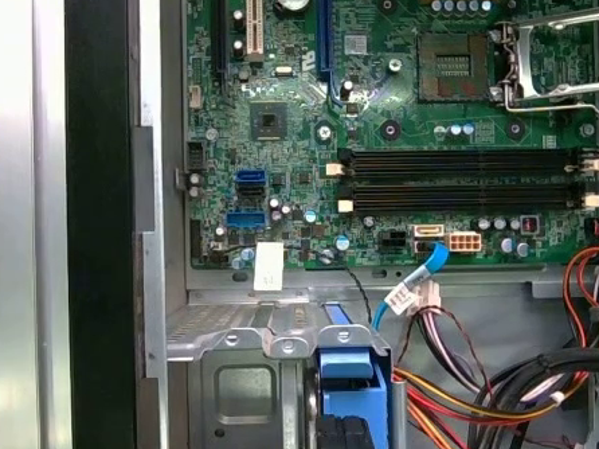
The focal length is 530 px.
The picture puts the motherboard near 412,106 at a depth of 318 mm.
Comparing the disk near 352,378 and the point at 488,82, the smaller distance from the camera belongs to the disk near 352,378.
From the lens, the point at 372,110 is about 318 mm away.
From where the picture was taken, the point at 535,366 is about 274 mm away.
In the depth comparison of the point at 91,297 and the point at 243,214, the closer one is the point at 91,297.
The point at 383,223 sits 315 mm from the camera.
